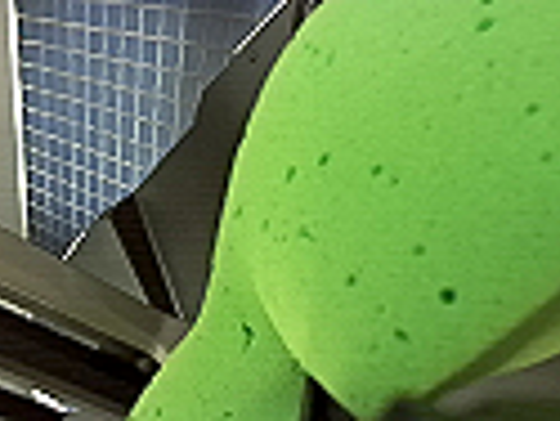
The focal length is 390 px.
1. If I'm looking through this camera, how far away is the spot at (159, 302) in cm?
47.8 centimetres
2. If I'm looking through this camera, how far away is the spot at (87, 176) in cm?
92.0 centimetres
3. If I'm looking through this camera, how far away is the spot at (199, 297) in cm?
45.5 centimetres
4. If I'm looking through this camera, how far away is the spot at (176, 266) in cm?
47.8 centimetres
